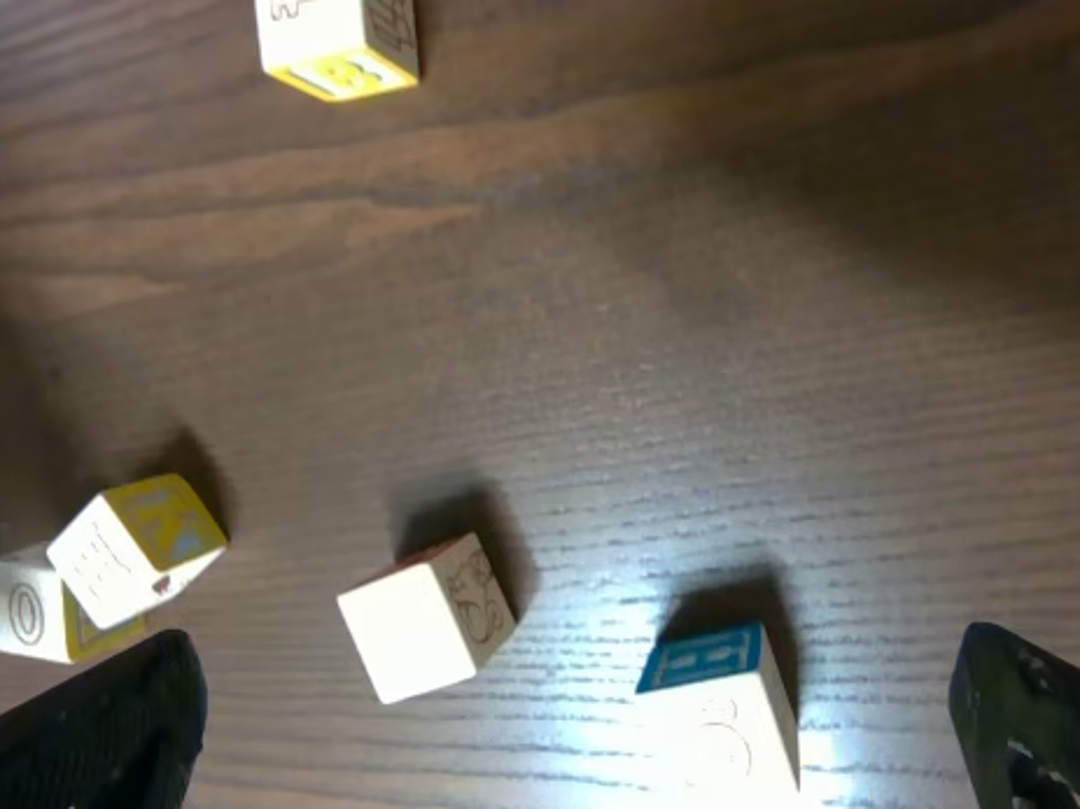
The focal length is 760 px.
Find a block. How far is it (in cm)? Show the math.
Pixel: (425, 614)
Endpoints: (360, 651), (500, 591)
Span in pixels = √((500 − 360)² + (651 − 591)²) = 152 px
Physical span ≈ 3.9 cm
Distance = focal length × physical span / span in pixels = 760 × 3.9 / 152 = 19.5 cm
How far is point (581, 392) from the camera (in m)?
0.200
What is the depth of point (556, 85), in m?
0.193
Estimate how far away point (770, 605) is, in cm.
19.1
